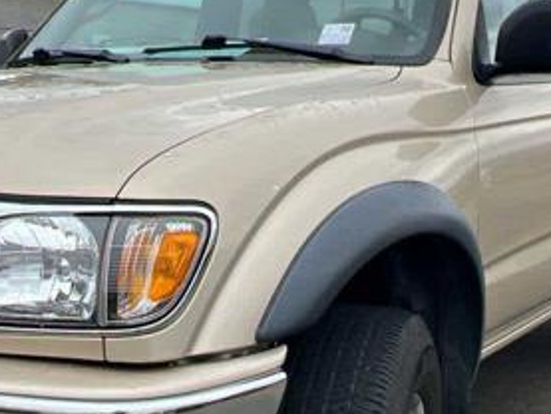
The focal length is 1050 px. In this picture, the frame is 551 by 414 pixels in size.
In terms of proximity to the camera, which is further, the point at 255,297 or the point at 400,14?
the point at 400,14

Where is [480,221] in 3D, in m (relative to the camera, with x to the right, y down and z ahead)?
(0.50, 0.04, 2.64)

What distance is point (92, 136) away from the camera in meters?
1.84

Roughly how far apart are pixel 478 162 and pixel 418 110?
28cm

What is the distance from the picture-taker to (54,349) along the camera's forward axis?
1654 millimetres

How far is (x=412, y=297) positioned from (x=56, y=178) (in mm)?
1009

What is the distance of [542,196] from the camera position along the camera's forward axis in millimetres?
3059

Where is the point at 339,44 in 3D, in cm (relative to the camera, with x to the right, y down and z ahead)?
(16, -42, 277)

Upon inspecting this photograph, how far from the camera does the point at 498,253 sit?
9.17 feet

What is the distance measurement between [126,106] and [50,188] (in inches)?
15.3

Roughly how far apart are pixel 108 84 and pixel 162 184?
70 centimetres

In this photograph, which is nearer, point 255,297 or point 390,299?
point 255,297

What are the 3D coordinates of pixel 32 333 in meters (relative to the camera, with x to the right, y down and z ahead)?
(-0.39, 0.20, 1.65)

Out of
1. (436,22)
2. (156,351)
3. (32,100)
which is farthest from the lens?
(436,22)

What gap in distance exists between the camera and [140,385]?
161 cm

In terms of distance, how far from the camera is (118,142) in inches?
71.3

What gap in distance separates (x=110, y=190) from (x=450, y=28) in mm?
1358

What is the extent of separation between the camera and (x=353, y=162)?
6.93ft

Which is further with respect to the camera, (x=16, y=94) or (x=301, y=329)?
(x=16, y=94)

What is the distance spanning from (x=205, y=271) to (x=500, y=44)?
131 centimetres

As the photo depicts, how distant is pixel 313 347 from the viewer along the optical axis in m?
1.99

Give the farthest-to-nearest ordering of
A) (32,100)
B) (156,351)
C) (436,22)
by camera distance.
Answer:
(436,22)
(32,100)
(156,351)

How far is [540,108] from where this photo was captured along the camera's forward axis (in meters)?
3.07
